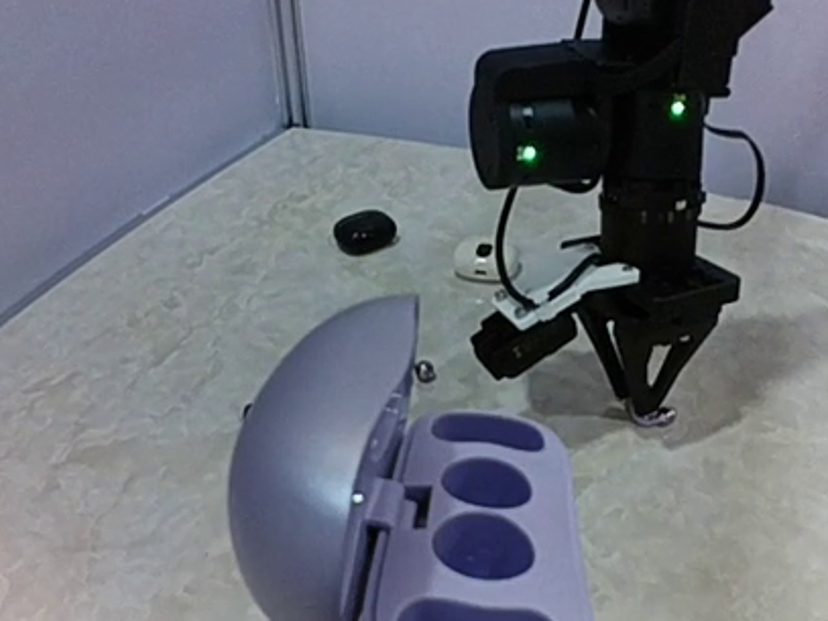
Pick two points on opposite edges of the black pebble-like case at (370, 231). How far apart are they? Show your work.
Actual span ≈ 5.6 cm
Endpoints: (334, 240), (395, 225)
Span in pixels = √((395 − 334)² + (240 − 225)²) = 63 px
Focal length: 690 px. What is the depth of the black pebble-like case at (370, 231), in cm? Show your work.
Distance from the camera = focal length × actual span ÷ span in pixels = 690 × 5.6 ÷ 63 = 61.3 cm
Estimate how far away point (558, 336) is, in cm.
37.2
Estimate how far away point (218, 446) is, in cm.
41.9
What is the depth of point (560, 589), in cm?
7.9
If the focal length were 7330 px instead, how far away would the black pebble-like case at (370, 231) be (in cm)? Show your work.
Distance from the camera = focal length × actual span ÷ span in pixels = 7330 × 5.6 ÷ 63 = 651.6 cm
